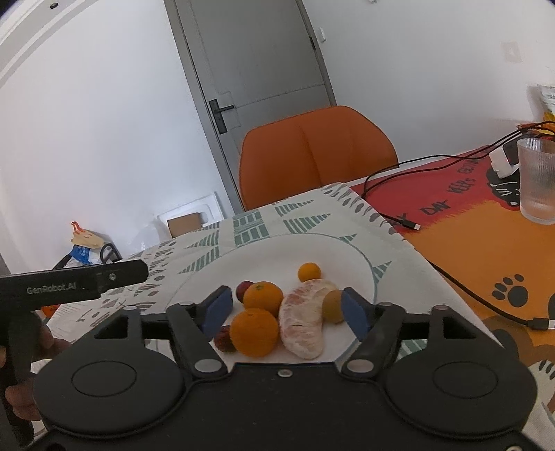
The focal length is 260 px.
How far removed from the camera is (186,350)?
61mm

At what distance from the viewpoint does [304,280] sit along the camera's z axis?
0.259m

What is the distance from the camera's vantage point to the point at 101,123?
1352mm

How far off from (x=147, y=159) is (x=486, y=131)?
1805 mm

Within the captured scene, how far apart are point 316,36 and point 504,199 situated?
162.1 centimetres

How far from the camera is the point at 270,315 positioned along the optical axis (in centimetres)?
20.1

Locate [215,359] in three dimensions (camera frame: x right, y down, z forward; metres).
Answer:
(-0.018, 0.033, 0.059)

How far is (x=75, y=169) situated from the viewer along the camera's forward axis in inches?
55.77

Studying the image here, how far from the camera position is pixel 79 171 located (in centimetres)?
143.1

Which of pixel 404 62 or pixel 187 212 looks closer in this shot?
pixel 404 62

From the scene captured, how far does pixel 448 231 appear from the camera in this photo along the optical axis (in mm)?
281

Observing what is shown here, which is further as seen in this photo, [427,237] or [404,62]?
[404,62]

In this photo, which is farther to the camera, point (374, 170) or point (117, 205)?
point (117, 205)

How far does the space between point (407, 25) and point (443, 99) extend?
0.298 metres

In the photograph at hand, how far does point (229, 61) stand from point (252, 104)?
337 millimetres

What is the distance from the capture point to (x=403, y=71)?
0.787 meters

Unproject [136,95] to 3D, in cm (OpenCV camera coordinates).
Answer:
(-99.0, -88.8, 133.9)
